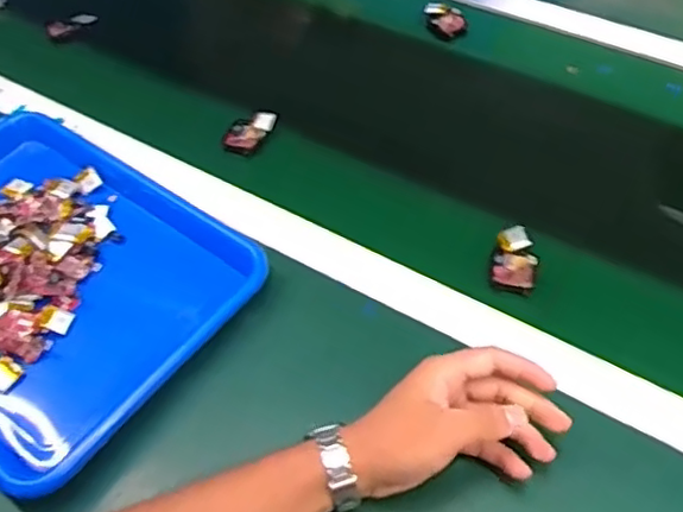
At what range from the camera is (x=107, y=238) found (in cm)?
60.6

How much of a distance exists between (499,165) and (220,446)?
3.099 ft

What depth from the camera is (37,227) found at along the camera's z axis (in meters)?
0.583

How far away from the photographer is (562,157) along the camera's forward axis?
1.269m

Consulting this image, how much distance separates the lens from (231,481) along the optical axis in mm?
431

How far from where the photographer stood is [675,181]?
1.118 m

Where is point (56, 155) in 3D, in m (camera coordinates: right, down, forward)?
(-0.279, -0.099, 0.682)

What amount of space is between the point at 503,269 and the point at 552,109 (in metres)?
0.773

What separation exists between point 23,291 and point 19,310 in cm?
1.5

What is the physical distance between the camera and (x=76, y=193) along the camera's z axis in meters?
0.632

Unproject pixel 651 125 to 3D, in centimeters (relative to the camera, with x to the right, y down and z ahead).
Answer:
(51.3, -21.7, 115.9)

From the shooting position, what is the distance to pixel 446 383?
45.3cm

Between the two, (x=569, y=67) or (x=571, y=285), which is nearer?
(x=571, y=285)

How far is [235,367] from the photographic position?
54.9cm

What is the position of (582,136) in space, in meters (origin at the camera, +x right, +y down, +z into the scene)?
(0.427, -0.213, 1.241)

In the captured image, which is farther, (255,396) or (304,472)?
(255,396)

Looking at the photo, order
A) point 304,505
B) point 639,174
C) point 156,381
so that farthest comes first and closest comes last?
1. point 639,174
2. point 156,381
3. point 304,505

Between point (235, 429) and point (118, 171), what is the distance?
0.261 m

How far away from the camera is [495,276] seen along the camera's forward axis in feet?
1.880

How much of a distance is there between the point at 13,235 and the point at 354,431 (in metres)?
0.343

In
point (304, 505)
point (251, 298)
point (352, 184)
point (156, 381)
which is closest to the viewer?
point (304, 505)

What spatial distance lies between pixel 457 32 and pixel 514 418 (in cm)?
49.2
